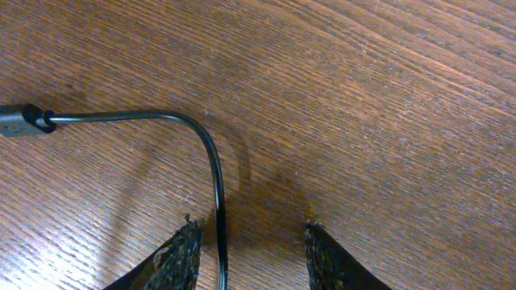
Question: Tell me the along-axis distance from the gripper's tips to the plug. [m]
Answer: The along-axis distance from the fingertips to the plug works out to 0.02 metres.

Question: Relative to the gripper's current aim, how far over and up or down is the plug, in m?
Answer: Before approaching the plug, the arm must first move 0.09 metres to the left and 0.04 metres up.

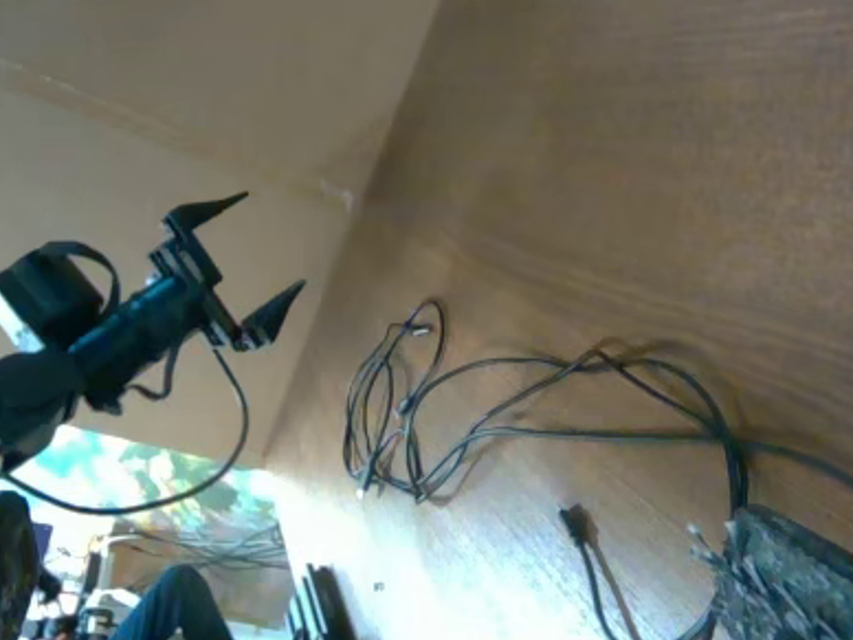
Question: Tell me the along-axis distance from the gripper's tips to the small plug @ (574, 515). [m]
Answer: The along-axis distance from the fingertips to the small plug @ (574, 515) works out to 0.23 metres.

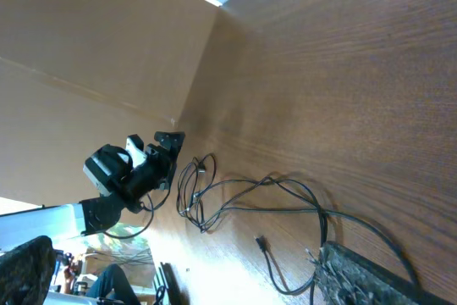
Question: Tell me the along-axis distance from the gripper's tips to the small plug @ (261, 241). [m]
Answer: The along-axis distance from the fingertips to the small plug @ (261, 241) works out to 0.23 metres.

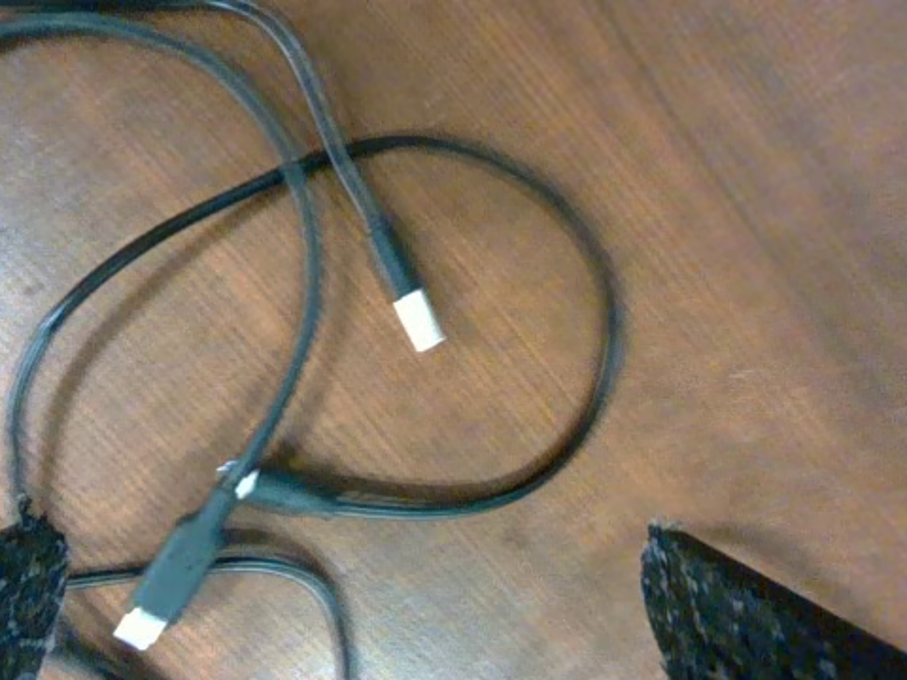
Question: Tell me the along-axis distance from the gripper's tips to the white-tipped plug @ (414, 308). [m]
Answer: The along-axis distance from the fingertips to the white-tipped plug @ (414, 308) works out to 0.07 metres.

